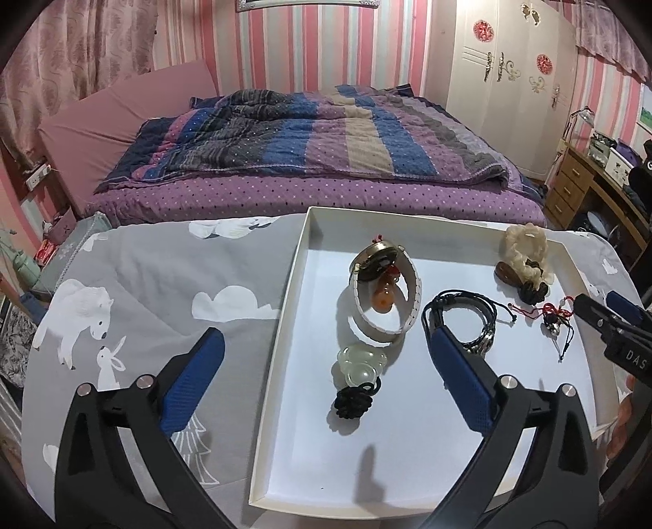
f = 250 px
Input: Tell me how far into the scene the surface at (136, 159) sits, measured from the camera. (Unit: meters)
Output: 0.963 m
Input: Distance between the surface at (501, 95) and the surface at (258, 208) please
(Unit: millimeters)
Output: 2337 mm
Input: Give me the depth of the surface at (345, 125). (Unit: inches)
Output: 43.4 in
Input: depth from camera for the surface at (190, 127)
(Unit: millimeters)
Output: 1087 mm
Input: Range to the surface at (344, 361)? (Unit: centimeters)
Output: 16.3 cm
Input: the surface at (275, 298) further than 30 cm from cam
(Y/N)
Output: N
